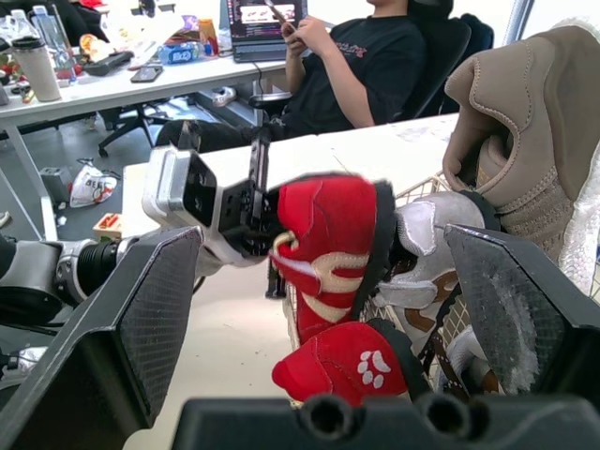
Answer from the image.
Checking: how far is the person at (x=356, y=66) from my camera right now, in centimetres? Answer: 106.5 centimetres
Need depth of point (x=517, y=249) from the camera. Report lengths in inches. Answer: 3.0 inches
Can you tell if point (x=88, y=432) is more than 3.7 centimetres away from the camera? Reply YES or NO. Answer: YES
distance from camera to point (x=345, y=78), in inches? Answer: 41.6 inches
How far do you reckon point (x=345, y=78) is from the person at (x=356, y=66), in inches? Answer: 2.1 inches
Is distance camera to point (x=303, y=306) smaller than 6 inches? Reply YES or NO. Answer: NO
